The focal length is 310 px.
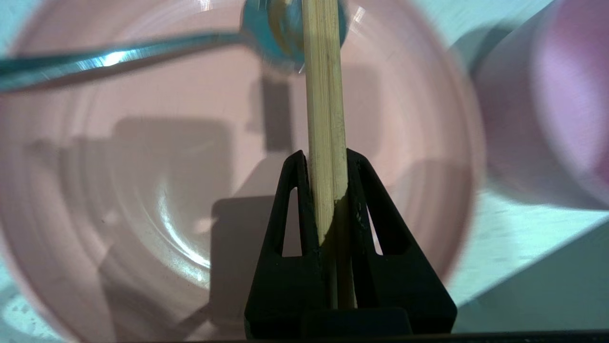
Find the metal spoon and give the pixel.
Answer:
(114, 57)

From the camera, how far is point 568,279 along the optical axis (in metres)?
0.414

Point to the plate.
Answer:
(142, 190)
